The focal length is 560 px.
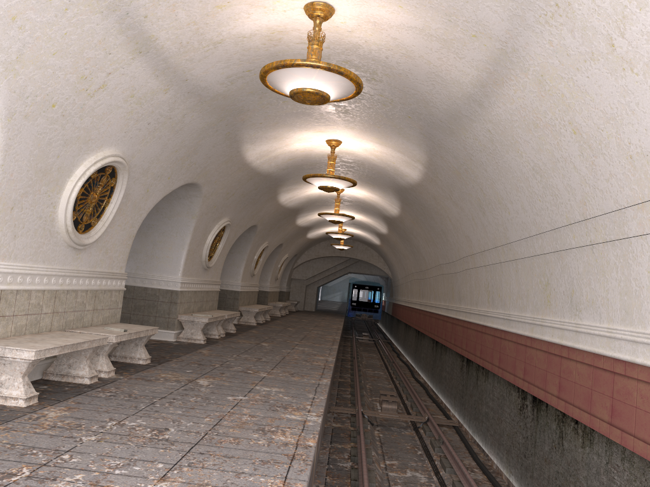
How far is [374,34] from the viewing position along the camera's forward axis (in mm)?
5831

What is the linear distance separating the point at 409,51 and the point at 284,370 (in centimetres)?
499

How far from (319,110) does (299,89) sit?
3.38m

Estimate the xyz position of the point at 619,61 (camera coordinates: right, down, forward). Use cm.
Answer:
(197, -122, 376)

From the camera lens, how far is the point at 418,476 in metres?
7.79

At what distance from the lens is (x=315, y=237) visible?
2624 centimetres

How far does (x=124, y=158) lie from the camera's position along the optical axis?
6723 mm

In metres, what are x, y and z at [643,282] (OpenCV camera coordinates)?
(2.47, 0.30, 4.35)

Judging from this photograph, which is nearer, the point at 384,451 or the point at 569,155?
the point at 569,155

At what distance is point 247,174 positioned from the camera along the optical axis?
11116 millimetres

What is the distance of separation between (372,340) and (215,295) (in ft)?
56.4

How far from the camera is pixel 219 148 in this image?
354 inches

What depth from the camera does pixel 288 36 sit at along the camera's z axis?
6.11 metres

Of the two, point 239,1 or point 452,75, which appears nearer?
point 239,1

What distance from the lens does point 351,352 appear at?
20.9 meters

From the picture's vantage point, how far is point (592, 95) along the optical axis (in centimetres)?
426

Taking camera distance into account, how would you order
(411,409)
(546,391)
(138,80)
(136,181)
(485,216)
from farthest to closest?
(411,409), (485,216), (136,181), (546,391), (138,80)

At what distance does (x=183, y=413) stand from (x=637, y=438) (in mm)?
3840

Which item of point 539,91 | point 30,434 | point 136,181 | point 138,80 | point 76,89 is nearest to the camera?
point 30,434

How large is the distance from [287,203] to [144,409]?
35.6 feet

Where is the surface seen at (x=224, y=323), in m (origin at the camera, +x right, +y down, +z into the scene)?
(-2.48, 1.96, 13.86)

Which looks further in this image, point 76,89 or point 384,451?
point 384,451

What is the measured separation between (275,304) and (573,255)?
1791 cm
